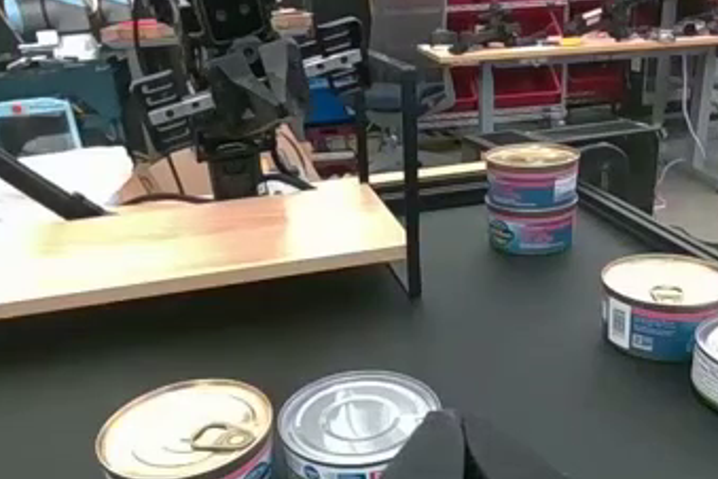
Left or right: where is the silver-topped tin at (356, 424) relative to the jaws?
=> From what I can see, left.
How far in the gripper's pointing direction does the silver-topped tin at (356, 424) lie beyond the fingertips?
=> Something like 21.3cm.
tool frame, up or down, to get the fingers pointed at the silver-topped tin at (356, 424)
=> Move the gripper down.
